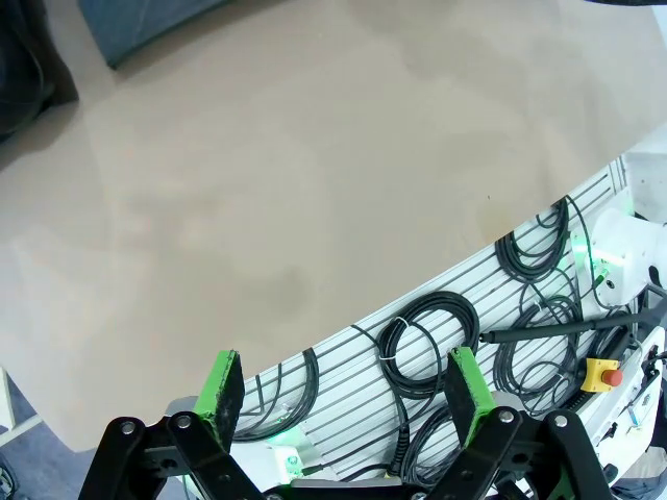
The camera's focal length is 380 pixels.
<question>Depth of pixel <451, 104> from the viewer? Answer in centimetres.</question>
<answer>about 36.8 centimetres</answer>
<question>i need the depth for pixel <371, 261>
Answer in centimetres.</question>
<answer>about 38.2 centimetres</answer>
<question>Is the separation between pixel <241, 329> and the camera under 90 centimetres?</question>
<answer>yes</answer>
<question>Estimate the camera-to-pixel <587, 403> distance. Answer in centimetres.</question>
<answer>about 66.1 centimetres</answer>
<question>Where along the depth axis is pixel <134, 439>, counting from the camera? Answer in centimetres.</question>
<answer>about 8.3 centimetres</answer>
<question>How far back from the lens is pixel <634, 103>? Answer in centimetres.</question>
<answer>about 43.5 centimetres</answer>
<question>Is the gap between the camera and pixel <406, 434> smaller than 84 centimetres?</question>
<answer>yes</answer>
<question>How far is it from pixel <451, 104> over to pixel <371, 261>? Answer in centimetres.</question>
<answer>about 19.0 centimetres</answer>
